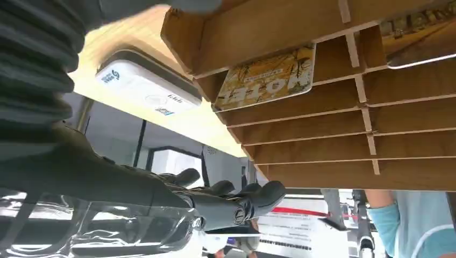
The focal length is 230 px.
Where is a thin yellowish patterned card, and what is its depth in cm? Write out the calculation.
Position in the image: (274, 78)
Opposite edges: (218, 95), (313, 66)
Apparent span = √((313 − 218)² + (95 − 66)²) = 99 px
Real span ≈ 5.4 cm
Distance from the camera = focal length × real span / apparent span = 230 × 5.4 / 99 = 12.5 cm
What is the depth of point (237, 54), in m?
0.15
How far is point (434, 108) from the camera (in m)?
0.14
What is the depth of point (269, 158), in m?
0.21
